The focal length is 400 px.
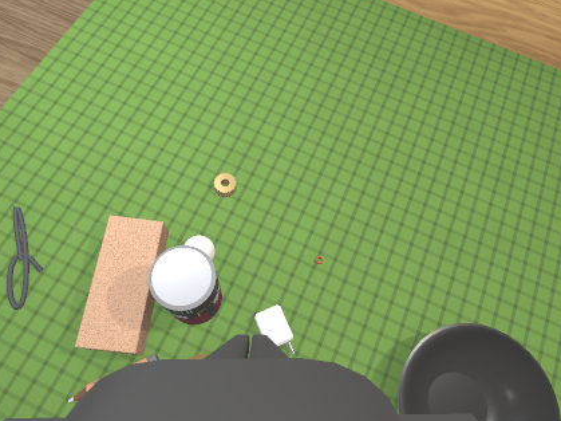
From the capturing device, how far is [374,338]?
1.633 ft

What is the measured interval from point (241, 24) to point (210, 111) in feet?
0.587

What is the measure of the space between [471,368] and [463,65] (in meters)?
0.484

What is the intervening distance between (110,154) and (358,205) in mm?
358

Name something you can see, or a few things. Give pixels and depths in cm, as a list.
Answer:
- gear (225, 189): 54.3 cm
- can (186, 284): 38.3 cm
- charger (275, 326): 47.4 cm
- ball (202, 244): 48.6 cm
- bowl (496, 398): 47.7 cm
- box (122, 287): 45.6 cm

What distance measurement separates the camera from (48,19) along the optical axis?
60.53 inches

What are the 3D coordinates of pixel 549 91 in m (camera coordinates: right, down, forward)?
(0.445, -0.194, 0.680)

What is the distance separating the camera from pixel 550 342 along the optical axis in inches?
20.30

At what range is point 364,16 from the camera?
2.329ft

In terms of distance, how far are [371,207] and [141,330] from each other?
1.126 ft

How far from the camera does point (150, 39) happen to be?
0.651 metres

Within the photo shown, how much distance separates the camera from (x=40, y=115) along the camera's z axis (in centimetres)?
58.1

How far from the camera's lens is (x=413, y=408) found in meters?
0.459

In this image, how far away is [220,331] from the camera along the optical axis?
0.485 m

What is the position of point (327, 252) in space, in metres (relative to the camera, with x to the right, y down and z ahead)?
(0.063, 0.058, 0.537)
